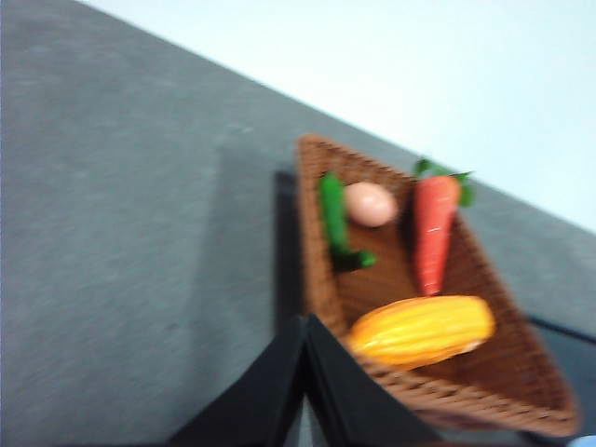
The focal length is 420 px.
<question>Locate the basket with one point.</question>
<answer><522, 373></answer>
